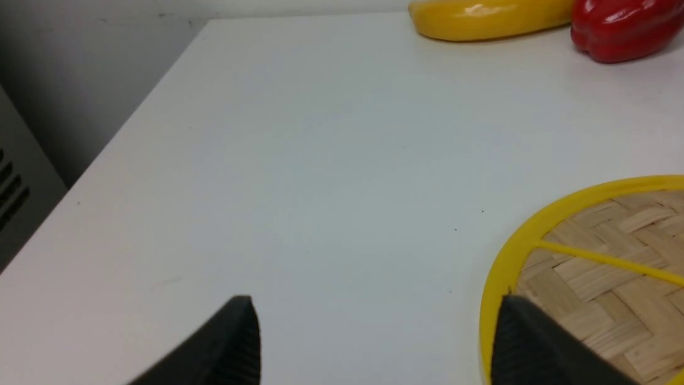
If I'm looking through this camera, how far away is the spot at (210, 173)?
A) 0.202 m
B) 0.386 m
B
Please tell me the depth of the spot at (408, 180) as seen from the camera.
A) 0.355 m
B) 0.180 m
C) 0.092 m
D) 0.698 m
A
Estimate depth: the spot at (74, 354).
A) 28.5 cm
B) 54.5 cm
A
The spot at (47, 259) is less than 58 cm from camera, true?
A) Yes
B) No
A
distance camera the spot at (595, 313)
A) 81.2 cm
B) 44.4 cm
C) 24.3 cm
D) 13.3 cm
C
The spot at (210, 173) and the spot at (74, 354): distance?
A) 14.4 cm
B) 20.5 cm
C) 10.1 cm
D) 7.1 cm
A
